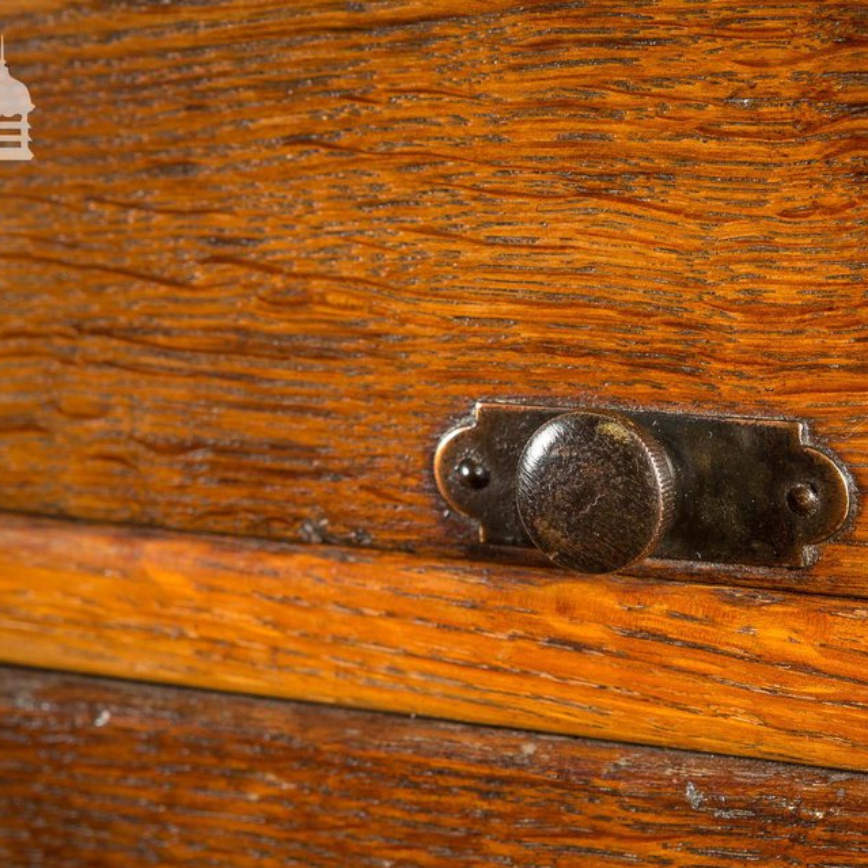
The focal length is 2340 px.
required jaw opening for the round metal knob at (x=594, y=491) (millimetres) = 20
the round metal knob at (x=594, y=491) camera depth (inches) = 10.8
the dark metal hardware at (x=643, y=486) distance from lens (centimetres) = 27.2
